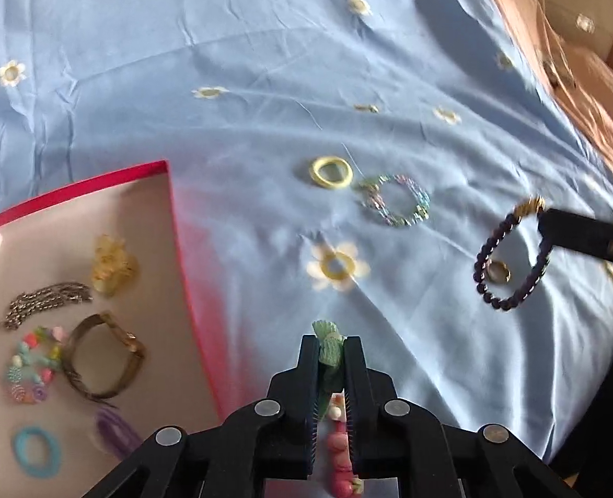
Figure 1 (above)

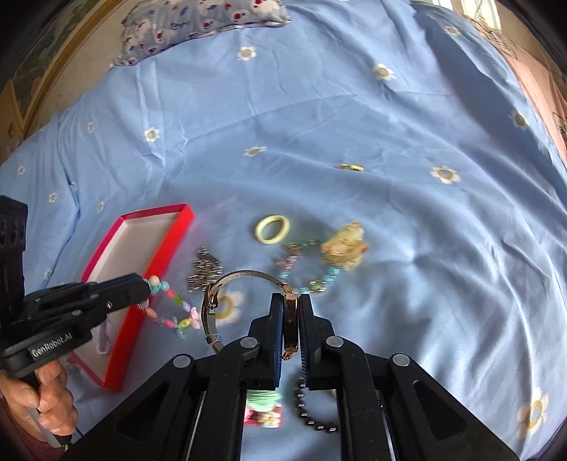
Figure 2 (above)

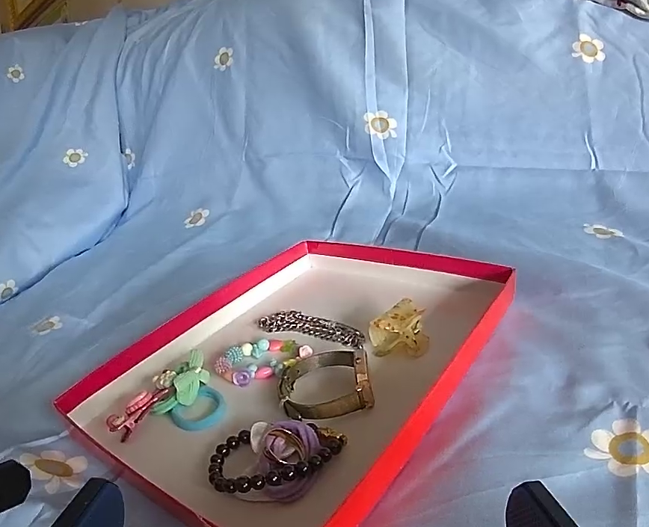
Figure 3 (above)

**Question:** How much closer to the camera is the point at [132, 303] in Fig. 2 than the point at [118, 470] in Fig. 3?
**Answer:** 8.0 centimetres

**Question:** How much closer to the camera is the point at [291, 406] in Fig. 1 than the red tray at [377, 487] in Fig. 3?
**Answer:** 9.6 centimetres

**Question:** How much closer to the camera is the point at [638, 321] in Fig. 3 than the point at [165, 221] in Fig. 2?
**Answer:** 6.0 centimetres

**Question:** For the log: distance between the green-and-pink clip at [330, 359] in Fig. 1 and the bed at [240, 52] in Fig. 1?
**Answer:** approx. 46.9 centimetres

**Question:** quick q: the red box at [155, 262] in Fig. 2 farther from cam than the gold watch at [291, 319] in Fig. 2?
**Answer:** yep

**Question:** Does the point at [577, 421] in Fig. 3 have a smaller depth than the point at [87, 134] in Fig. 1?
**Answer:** yep

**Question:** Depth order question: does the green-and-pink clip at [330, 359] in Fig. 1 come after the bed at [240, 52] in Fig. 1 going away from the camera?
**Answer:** nope

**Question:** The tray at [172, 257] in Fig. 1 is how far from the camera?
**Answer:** approx. 22.9 centimetres

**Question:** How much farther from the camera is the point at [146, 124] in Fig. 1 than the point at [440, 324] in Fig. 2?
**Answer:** 20.4 centimetres

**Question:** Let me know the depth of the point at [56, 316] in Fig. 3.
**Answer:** approx. 51.0 centimetres

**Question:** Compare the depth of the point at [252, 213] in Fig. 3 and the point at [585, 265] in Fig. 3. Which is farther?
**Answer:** the point at [252, 213] in Fig. 3

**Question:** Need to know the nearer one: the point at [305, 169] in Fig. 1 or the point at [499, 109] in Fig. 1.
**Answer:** the point at [305, 169] in Fig. 1

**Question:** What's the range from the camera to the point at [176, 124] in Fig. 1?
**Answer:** approx. 32.9 centimetres

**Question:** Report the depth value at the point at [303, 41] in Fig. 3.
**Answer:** approx. 66.1 centimetres

